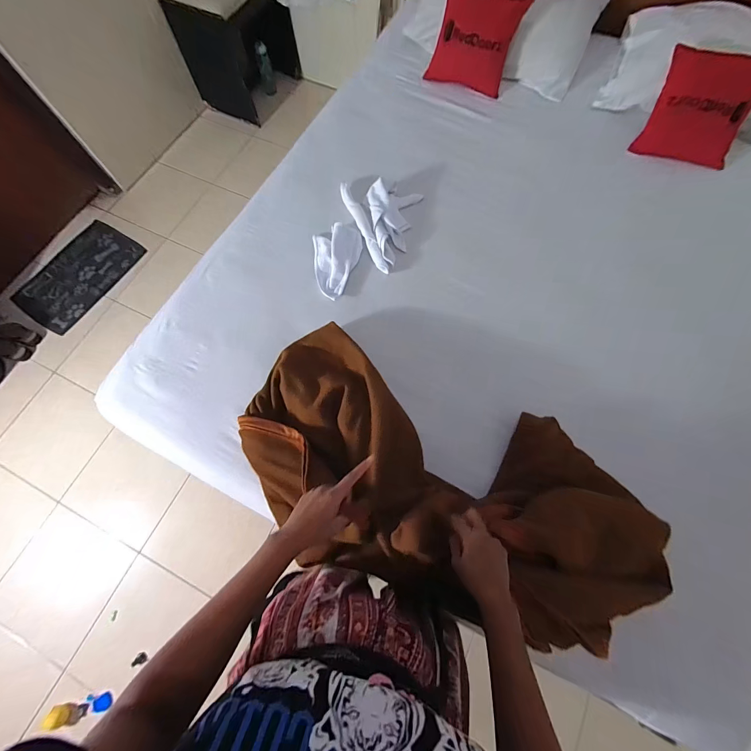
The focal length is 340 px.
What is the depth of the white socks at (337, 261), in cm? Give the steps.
Edge pixels: (335, 222), (339, 297)
Physical span ~ 21.0 cm
Span in the image = sqrt((339 - 335)**2 + (297 - 222)**2) = 75 px
Distance from the camera = focal length * physical span / span in the image = 340 * 21.0 / 75 = 95.2 cm
